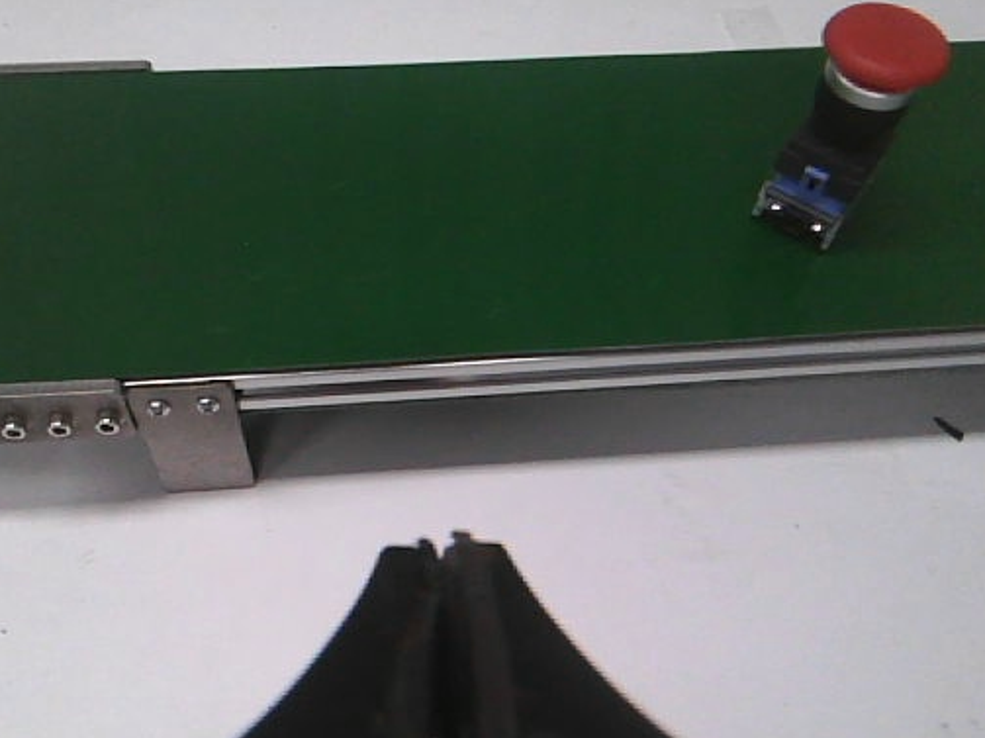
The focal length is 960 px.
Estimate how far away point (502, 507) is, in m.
0.36
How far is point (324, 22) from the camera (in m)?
0.52
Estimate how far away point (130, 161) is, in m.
0.36
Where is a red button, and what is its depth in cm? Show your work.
Position in the image: (880, 44)
Edges: (827, 47), (948, 47)
Size in pixels = 948 − 827 = 121 px
Physical size ≈ 3.6 cm
Distance = focal length × physical size / size in pixels = 960 × 3.6 / 121 = 28.6 cm
